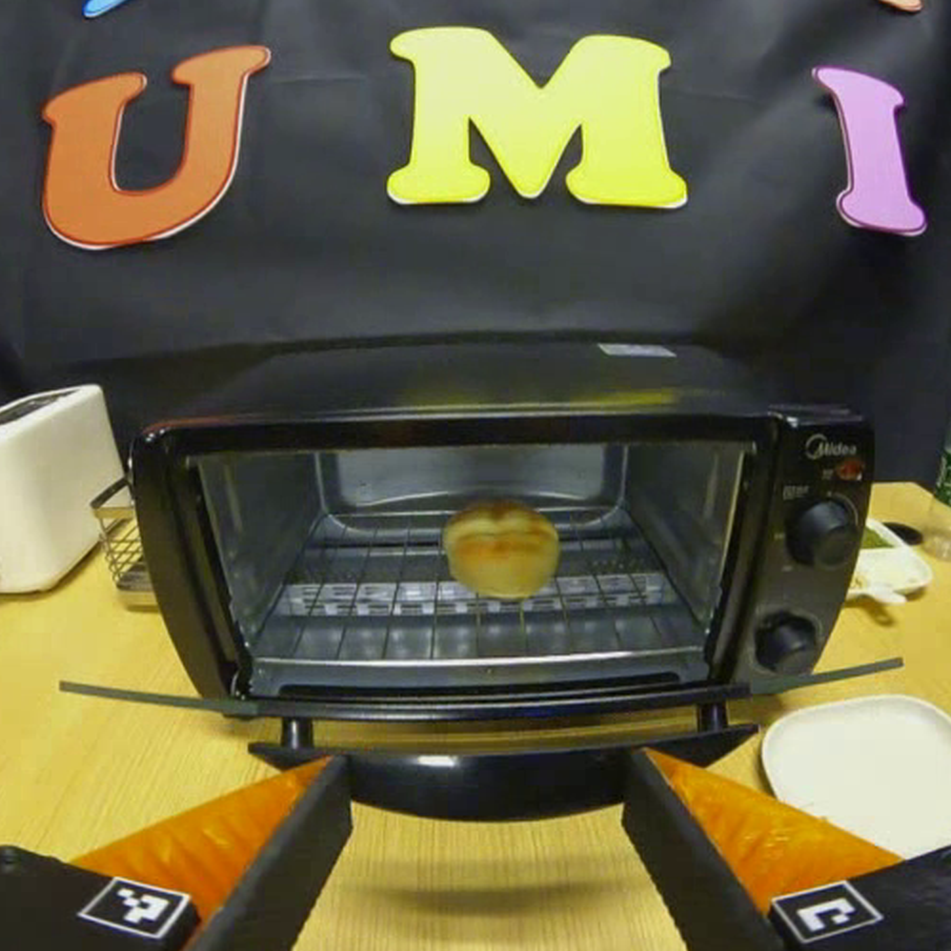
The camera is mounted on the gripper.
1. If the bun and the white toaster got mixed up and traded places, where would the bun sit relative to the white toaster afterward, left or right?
Left
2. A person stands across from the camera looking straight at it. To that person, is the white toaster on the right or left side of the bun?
Right
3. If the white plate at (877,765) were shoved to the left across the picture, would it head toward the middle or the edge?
The middle
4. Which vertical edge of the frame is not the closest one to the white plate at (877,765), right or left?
Left
